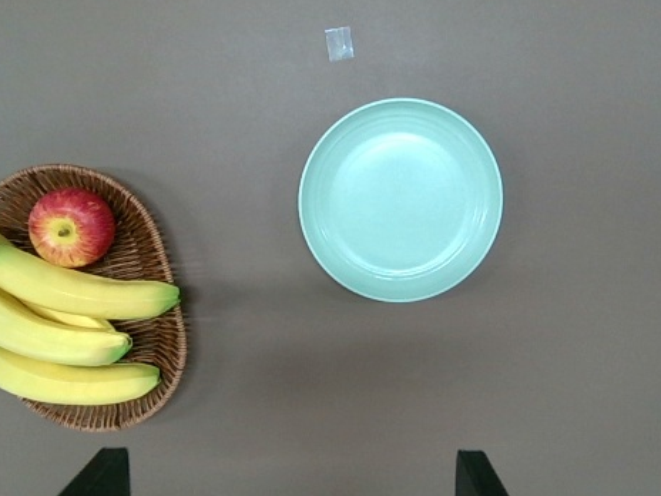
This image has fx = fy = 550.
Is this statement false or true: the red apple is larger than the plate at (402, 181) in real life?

False

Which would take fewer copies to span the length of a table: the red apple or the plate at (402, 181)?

The plate

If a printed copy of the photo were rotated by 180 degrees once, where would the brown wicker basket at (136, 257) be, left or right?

Right

